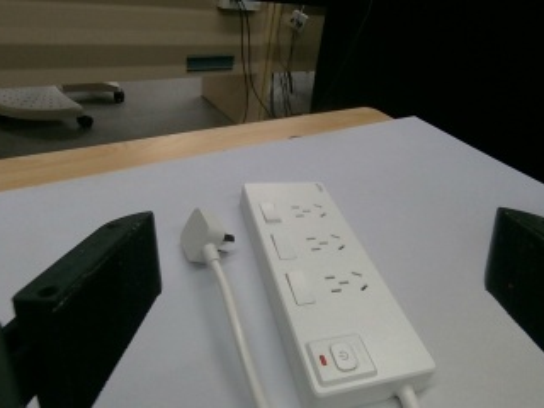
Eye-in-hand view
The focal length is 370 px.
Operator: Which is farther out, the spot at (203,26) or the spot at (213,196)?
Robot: the spot at (203,26)
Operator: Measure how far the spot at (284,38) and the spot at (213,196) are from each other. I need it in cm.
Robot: ~145.6 centimetres
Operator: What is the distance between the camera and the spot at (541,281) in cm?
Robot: ~7.7 centimetres
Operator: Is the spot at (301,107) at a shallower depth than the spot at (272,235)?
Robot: no
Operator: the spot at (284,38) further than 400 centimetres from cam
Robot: no
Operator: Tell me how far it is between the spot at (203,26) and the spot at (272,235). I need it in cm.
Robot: ~134.8 centimetres
